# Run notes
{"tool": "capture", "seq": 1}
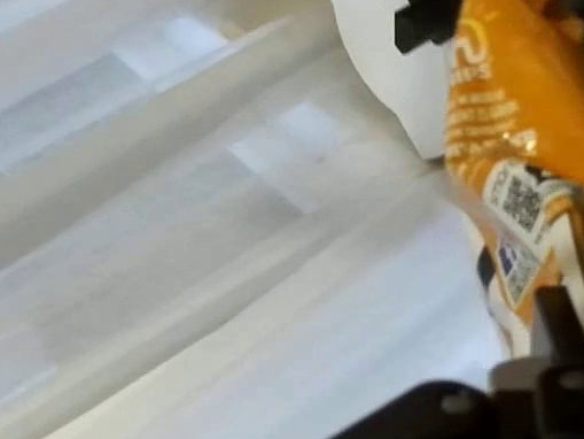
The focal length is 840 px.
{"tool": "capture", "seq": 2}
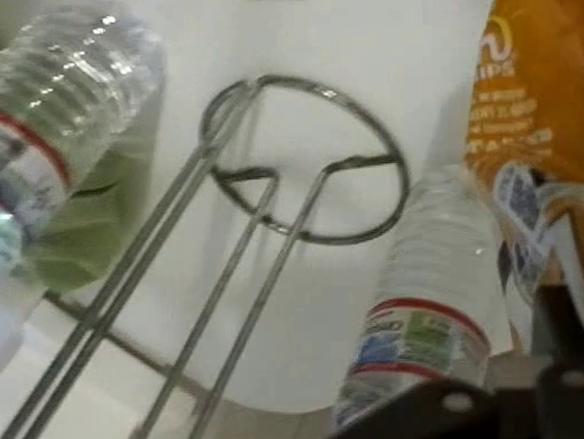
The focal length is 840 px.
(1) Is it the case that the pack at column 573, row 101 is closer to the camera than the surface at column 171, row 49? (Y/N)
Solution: Y
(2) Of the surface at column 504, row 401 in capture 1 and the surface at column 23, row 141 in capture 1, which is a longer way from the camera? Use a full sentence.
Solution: Given the surface at column 504, row 401 in capture 1 and the surface at column 23, row 141 in capture 1, the farther one from the lens is the surface at column 23, row 141 in capture 1.
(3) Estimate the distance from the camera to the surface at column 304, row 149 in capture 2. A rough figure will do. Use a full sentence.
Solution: The camera depth at the surface at column 304, row 149 in capture 2 is 19 inches.
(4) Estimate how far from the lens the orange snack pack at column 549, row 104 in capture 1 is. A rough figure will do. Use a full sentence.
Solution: Along the camera's viewing axis, the orange snack pack at column 549, row 104 in capture 1 is 6 inches out.
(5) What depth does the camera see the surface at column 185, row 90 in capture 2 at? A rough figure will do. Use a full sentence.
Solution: The surface at column 185, row 90 in capture 2 appears at a camera distance of 19 inches.
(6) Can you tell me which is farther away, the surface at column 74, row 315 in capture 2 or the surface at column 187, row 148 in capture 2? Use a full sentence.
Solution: Comparing the surface at column 74, row 315 in capture 2 with the surface at column 187, row 148 in capture 2, the object at greater depth is the surface at column 74, row 315 in capture 2.
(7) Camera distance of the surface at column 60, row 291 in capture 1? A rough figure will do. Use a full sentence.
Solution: Along the camera's viewing axis, the surface at column 60, row 291 in capture 1 is 34 inches out.
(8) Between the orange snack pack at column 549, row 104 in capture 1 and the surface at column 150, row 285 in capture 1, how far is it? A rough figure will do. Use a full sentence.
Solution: Measured point to point, the surface at column 150, row 285 in capture 1 and the orange snack pack at column 549, row 104 in capture 1 are 29 inches apart.
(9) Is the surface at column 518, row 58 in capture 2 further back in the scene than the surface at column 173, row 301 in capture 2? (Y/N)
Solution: N
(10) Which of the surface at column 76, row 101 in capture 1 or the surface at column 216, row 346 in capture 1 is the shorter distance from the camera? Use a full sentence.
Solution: Checking the surface at column 76, row 101 in capture 1 against the surface at column 216, row 346 in capture 1, the one with less depth is the surface at column 216, row 346 in capture 1.
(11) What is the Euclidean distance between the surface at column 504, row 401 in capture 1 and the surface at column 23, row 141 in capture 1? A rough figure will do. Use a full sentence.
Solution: The segment joining the surface at column 504, row 401 in capture 1 and the surface at column 23, row 141 in capture 1 has a length of 39 inches.
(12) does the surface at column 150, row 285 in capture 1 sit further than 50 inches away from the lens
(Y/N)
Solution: N
